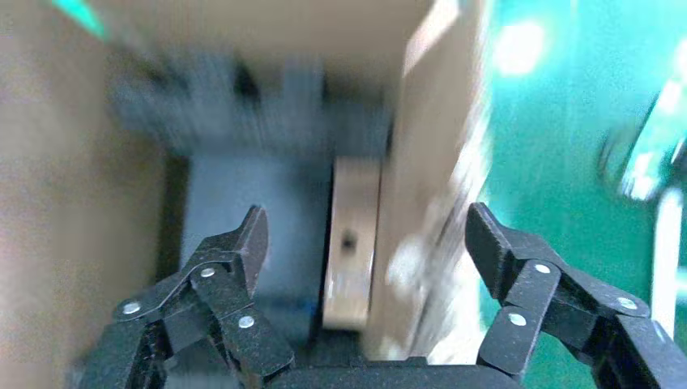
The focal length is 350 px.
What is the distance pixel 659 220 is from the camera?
415 mm

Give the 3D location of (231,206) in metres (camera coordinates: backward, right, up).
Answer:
(-0.378, -0.123, -0.008)

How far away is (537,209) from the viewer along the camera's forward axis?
403mm

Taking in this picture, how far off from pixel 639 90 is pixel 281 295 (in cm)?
46.7

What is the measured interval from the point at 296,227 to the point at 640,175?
40.3cm

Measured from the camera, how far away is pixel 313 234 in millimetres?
385

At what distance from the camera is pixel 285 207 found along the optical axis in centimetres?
38.1

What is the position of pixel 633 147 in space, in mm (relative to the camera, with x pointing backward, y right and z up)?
(-404, 332, 59)

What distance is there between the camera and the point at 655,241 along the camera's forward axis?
41.8cm

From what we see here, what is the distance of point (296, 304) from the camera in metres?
0.389

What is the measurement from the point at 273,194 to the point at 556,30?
35.9cm

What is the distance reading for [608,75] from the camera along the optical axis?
395 mm

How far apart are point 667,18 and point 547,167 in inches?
8.45

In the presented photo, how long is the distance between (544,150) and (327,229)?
25.9 cm

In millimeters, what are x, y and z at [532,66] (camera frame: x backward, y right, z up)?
(-388, 207, 147)

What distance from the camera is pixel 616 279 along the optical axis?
419 millimetres

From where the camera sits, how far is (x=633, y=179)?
408 mm

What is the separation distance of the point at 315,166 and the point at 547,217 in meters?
0.271
